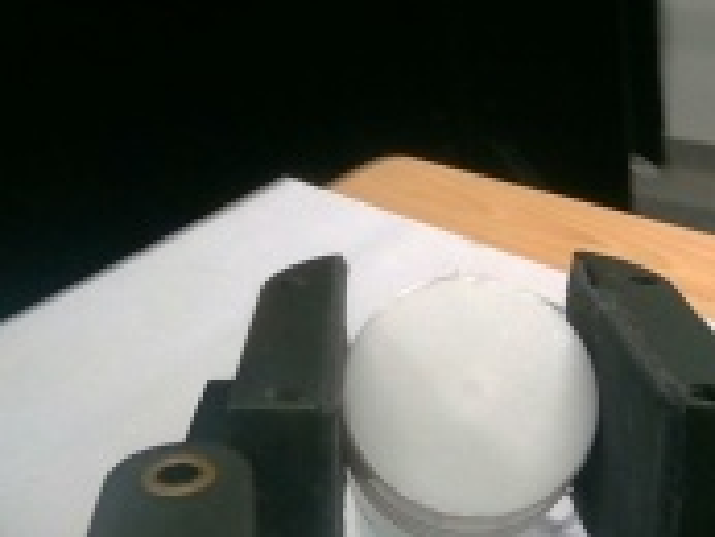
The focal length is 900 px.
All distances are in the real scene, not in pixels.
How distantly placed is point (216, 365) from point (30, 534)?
0.127 metres

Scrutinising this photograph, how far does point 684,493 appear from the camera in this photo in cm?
7.5

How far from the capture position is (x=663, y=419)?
7.5 cm

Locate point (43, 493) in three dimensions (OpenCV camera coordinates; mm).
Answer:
(-146, 105, 421)

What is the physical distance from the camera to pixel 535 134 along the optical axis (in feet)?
4.665

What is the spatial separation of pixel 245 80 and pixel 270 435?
1.038 metres

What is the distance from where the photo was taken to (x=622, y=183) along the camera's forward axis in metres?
1.442

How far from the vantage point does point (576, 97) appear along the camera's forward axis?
137.2 cm

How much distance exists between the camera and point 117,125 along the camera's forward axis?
38.74 inches

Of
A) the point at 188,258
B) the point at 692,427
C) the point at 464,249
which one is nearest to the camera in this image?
the point at 692,427

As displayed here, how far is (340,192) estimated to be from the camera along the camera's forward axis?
0.701 m

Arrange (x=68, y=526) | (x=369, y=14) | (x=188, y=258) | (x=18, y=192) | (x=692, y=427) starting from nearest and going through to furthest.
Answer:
(x=692, y=427), (x=68, y=526), (x=188, y=258), (x=18, y=192), (x=369, y=14)

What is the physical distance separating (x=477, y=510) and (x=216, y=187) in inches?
40.21

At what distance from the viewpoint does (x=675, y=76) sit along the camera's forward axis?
187.0 cm

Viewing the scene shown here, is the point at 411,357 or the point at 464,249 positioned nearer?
the point at 411,357

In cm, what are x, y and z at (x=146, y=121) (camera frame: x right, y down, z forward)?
(-23.3, -16.3, 100.5)

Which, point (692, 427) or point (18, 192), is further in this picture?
point (18, 192)

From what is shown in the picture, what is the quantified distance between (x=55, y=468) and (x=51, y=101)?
58.4 cm

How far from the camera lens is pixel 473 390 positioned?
89 mm

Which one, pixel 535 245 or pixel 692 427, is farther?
pixel 535 245

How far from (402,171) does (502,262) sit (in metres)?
0.223

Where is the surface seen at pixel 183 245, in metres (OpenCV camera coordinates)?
(-0.119, -0.016, 0.621)
